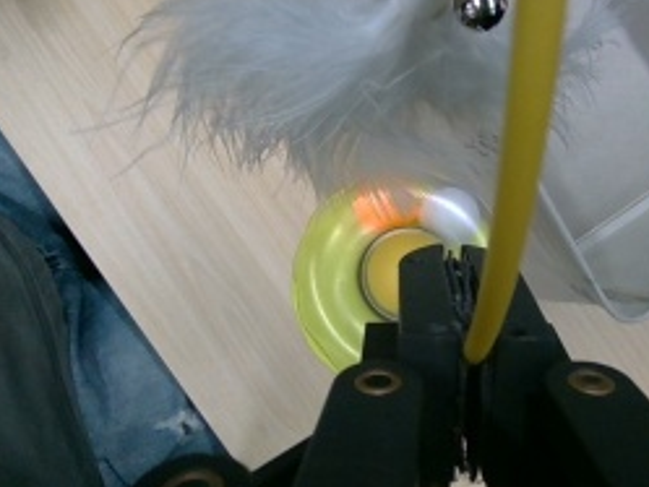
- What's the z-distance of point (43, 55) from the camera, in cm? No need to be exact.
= 49
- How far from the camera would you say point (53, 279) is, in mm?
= 499
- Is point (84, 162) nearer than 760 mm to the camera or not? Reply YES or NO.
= YES
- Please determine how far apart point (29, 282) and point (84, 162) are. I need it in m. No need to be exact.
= 0.10
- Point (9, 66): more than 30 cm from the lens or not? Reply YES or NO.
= YES
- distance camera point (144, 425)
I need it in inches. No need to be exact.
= 20
